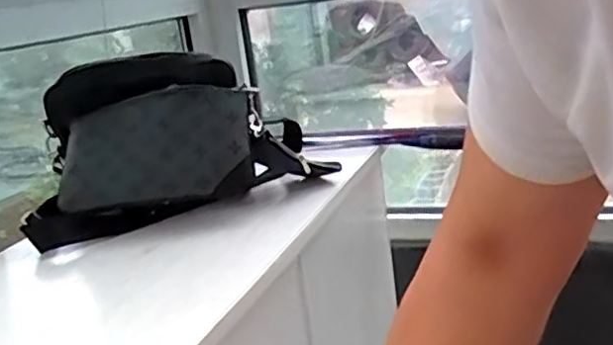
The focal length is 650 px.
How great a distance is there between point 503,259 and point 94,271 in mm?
437

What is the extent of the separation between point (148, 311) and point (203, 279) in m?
0.066

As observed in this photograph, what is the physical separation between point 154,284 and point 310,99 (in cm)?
231.3

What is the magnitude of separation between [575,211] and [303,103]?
2544 millimetres

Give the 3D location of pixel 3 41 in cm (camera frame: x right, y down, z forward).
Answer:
(-37.0, -16.1, 79.7)

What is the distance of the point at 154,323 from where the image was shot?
0.578 meters

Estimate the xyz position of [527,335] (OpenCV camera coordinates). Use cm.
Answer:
(13.3, 9.9, 39.3)

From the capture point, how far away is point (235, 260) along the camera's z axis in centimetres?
66.1

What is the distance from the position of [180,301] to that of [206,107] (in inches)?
9.86

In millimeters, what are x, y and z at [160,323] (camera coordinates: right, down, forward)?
(-129, 135, 580)

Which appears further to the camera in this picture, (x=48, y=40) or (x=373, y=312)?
(x=373, y=312)

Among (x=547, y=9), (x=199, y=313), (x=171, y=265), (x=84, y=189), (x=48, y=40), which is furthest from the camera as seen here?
(x=48, y=40)

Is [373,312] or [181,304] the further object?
[373,312]

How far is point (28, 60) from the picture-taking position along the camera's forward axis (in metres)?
0.887

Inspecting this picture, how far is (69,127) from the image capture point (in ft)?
2.547

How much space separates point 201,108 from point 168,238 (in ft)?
0.506

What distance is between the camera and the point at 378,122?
274.6cm

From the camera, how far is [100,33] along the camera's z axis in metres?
0.983

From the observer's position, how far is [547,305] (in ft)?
1.292

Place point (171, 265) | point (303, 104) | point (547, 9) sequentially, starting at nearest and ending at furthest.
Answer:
point (547, 9) → point (171, 265) → point (303, 104)

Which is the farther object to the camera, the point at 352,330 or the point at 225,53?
the point at 225,53

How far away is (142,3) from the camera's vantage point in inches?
40.86

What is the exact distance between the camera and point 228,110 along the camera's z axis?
782mm
